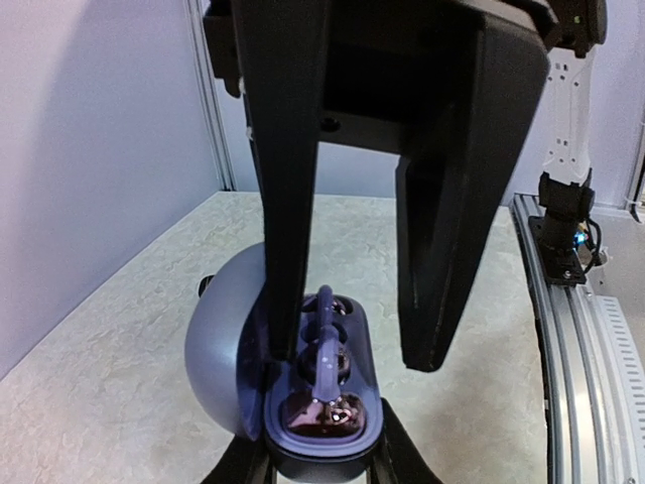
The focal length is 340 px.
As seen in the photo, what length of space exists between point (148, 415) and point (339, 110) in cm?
37.7

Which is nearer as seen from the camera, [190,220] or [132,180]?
[132,180]

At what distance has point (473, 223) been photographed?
61mm

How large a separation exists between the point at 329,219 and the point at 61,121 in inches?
21.05

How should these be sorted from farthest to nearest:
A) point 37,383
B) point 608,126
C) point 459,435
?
point 608,126 > point 37,383 > point 459,435

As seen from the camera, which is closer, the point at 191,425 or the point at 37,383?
the point at 191,425

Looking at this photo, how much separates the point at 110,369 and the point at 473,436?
437mm

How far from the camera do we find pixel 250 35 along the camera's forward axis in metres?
0.053

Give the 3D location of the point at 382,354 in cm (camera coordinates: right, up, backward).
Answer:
(7.1, -13.3, -37.0)

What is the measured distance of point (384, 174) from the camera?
29.47 inches

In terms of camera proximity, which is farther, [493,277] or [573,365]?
[493,277]

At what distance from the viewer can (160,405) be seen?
0.328 m

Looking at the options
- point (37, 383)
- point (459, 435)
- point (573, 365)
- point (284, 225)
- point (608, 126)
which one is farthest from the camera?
point (608, 126)

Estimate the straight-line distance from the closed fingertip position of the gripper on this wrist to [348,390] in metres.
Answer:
0.027

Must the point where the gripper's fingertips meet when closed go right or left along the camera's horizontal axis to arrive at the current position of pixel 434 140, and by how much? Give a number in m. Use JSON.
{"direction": "right", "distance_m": 0.031}

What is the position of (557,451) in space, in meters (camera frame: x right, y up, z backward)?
(0.224, -0.201, -0.224)

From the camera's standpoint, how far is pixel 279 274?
63mm

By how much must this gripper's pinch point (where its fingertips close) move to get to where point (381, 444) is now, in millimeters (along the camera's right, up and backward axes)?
(15, 3, 21)

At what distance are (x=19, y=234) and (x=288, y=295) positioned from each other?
0.582 m

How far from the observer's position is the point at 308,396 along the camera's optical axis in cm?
6.5

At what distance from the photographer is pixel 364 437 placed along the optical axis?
0.062 meters

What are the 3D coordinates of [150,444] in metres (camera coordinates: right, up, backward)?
(-0.177, -0.216, -0.283)

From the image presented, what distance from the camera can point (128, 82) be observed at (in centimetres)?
57.4

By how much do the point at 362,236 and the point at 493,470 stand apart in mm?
430

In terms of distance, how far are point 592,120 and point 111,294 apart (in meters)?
0.991

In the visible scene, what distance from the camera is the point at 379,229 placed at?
612 millimetres

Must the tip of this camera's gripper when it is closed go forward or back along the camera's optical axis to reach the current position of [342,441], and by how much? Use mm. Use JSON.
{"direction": "back", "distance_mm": 32}
